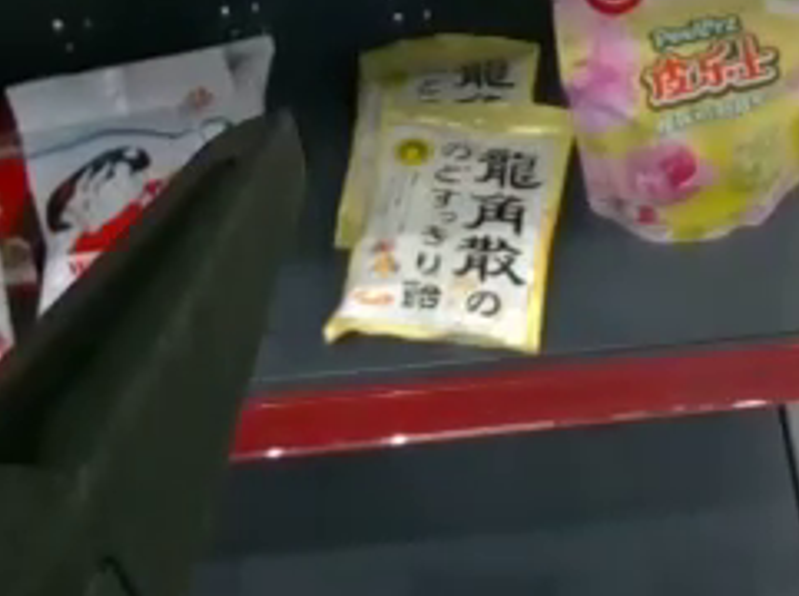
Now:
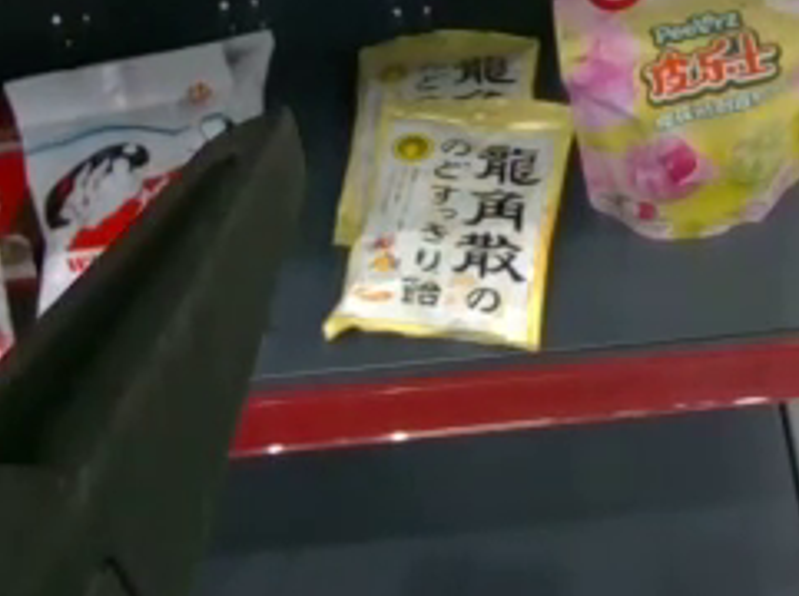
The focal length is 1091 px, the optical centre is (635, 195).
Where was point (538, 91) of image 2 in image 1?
[538, 94]
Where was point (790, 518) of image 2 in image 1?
[790, 521]
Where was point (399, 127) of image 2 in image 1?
[399, 131]
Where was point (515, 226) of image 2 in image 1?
[515, 230]
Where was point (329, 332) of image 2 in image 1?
[329, 336]
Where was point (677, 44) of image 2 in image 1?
[677, 48]
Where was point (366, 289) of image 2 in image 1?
[366, 293]
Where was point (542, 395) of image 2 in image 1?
[541, 398]
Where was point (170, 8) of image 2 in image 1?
[171, 12]
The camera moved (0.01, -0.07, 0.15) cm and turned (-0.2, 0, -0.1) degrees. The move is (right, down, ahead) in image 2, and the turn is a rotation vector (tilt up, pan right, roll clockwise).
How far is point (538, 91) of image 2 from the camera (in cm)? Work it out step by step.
In image 1: (538, 94)
Lens distortion: small
Corrected for the turn = (538, 94) rotated by (0.2, 0, 0.1) degrees = (538, 90)
Shift in y = 90 - 91 = -1 px, too small to triangulate
Estimated depth: about 79.8 cm
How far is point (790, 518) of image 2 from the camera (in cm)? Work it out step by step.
In image 1: (790, 521)
Lens distortion: small
Corrected for the turn = (790, 521) rotated by (0.2, 0, 0.1) degrees = (789, 517)
Shift in x = 789 - 790 = -1 px, too small to triangulate
Estimated depth: about 102.7 cm
